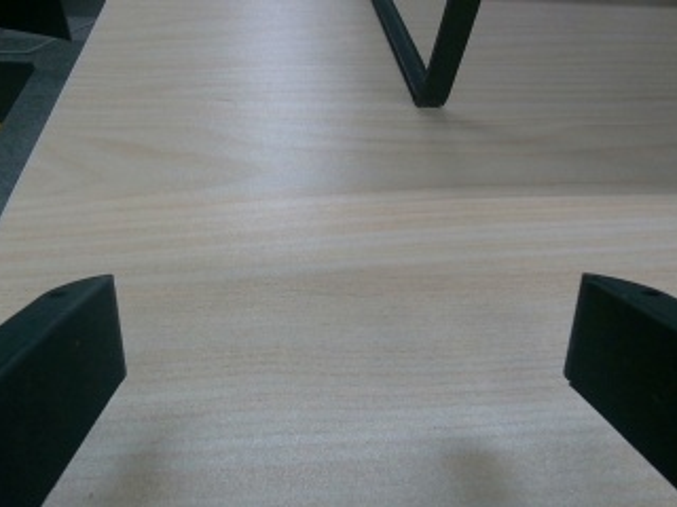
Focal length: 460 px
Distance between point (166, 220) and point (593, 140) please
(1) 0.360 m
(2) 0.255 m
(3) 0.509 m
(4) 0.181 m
4
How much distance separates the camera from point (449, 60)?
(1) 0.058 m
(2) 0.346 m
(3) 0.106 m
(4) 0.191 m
4
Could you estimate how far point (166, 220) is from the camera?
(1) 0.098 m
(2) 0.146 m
2
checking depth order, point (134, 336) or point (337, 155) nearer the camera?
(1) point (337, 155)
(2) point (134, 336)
2
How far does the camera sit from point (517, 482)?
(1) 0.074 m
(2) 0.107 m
2
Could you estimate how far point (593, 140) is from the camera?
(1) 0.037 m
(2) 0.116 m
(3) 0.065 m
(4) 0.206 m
4
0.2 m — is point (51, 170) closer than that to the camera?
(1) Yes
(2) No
1
